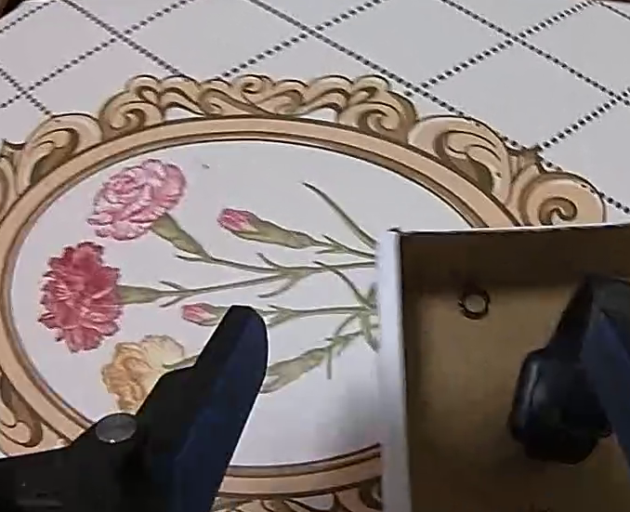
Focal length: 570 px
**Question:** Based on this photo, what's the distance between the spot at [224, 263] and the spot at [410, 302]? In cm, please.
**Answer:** Straight line: 8 centimetres.

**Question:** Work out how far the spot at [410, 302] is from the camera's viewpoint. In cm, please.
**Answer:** The depth is 23 centimetres.

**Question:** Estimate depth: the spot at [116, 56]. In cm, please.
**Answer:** 28 centimetres from the camera.

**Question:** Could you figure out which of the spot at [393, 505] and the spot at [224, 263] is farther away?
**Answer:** The spot at [224, 263] lies farther out.

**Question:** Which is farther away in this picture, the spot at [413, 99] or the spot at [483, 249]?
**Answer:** That's the spot at [413, 99].

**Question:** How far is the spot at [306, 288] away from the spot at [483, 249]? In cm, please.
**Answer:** It comes to 8 centimetres.

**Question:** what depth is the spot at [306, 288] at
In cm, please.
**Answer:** That's 24 centimetres.

